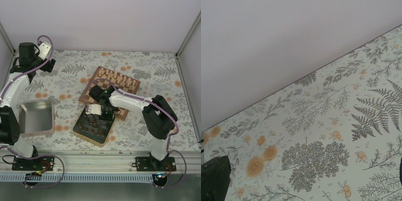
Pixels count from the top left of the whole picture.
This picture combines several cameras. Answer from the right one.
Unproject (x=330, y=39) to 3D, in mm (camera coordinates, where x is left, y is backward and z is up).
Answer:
(-66, -406, 139)

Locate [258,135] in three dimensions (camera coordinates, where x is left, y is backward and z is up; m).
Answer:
(0.096, -0.409, -0.077)

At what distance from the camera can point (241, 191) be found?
35.6cm

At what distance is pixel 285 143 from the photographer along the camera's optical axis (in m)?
0.37

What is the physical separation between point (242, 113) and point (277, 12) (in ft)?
0.83

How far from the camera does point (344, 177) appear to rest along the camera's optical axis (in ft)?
0.98

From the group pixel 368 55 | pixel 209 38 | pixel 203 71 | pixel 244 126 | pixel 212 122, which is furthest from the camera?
pixel 212 122

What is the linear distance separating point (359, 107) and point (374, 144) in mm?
77

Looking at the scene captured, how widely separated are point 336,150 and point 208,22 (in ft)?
1.02

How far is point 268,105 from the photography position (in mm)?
441

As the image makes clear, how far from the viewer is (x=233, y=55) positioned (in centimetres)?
36.5

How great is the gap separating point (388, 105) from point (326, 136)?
13.2cm

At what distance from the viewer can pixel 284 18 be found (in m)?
0.34

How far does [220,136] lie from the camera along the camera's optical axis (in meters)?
0.45

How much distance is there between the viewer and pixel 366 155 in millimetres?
304

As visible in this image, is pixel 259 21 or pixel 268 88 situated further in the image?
pixel 268 88

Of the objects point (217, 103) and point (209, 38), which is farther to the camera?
point (217, 103)
